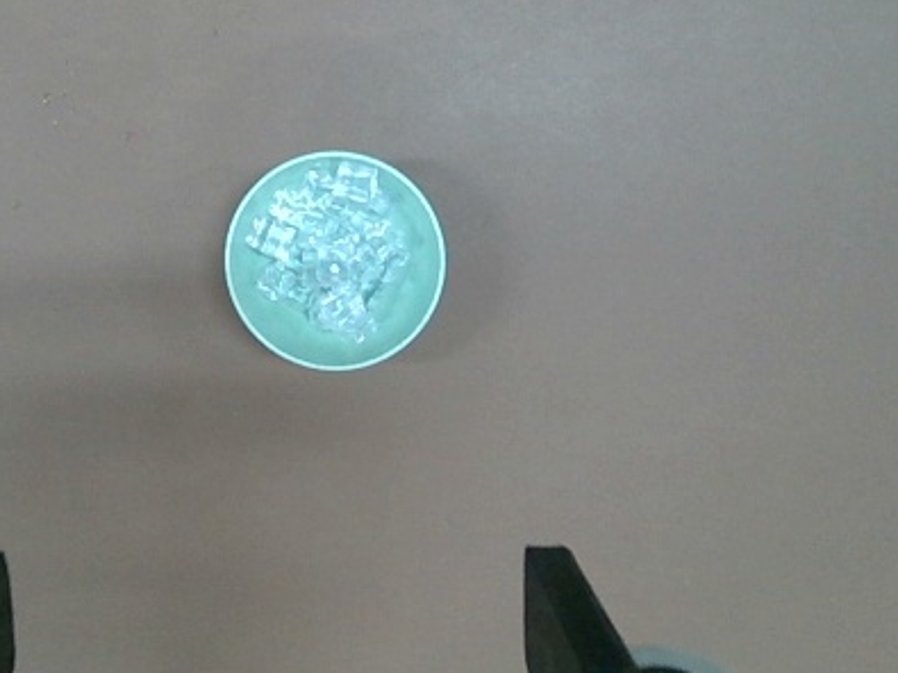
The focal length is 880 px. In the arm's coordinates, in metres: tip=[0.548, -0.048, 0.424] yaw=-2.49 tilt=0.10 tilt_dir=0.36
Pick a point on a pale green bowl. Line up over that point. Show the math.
Pale green bowl: at (403, 308)
Going straight down, the gripper lands at: (364, 283)
Offset right in the picture ~ 0.024 m
Offset up in the picture ~ -0.015 m
Picture right, in the arm's axes = (cos(yaw), sin(yaw)) = (cos(-2.49), sin(-2.49)) = (-0.795, -0.606)
Picture up, in the arm's axes = (-sin(yaw), cos(yaw)) = (0.606, -0.795)
Move = offset right * picture right + offset up * picture up = 0.024 * (-0.795, -0.606) + (-0.015) * (0.606, -0.795) = (-0.028, -0.003) m
Target = tip + move = (0.548, -0.048) + (-0.028, -0.003) = (0.520, -0.051) m
Length of the move = sqrt((-0.028)**2 + (-0.003)**2) = 0.028 m
Already lined up (within 0.02 m)? 0.028 >= 0.02, so no
